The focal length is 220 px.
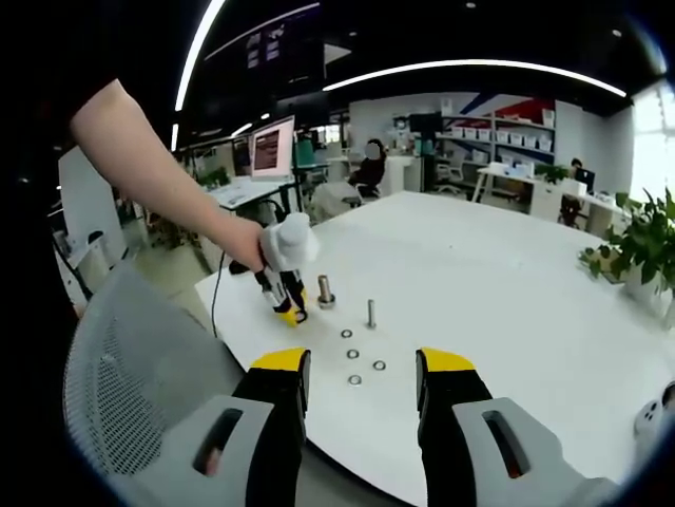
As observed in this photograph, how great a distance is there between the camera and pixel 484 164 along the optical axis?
4185mm

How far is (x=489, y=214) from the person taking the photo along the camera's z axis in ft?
2.77

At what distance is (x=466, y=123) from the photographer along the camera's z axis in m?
4.11

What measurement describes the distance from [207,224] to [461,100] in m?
5.89

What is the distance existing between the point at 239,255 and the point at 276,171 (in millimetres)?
606

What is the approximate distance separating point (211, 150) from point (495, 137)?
6576 millimetres

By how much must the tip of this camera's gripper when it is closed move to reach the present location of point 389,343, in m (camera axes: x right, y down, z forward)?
(0.045, 0.089, 0.203)

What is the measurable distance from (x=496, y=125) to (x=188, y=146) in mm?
7187

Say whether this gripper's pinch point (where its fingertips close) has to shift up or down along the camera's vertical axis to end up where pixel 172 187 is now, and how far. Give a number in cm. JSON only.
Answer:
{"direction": "up", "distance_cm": 13.5}

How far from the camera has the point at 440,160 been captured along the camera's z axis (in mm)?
4363

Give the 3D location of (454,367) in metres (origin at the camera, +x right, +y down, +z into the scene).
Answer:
(0.044, 0.051, 0.083)

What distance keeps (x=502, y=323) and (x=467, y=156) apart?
5.29 meters

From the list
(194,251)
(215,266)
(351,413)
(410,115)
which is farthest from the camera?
(410,115)

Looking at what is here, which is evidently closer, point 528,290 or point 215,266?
point 528,290

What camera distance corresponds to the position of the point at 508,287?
412 mm

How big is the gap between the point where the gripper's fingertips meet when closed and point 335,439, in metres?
0.18

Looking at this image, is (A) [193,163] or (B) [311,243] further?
(A) [193,163]

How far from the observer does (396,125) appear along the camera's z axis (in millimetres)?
4773

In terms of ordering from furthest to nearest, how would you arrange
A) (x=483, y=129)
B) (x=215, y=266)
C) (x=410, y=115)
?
(x=483, y=129) > (x=410, y=115) > (x=215, y=266)

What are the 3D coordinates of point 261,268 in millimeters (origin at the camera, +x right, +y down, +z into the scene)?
(-135, 24, 302)

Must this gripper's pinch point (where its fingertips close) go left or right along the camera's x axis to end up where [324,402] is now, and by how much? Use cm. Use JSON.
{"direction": "left", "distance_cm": 5.1}

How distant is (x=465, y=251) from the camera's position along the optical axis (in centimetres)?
57.2

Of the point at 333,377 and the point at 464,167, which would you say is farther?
the point at 464,167

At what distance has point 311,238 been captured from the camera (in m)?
0.30

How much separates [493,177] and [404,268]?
192.33 inches

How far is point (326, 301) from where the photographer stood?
418 mm

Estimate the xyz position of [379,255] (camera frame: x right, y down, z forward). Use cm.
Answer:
(6.6, 0.7, 59.4)
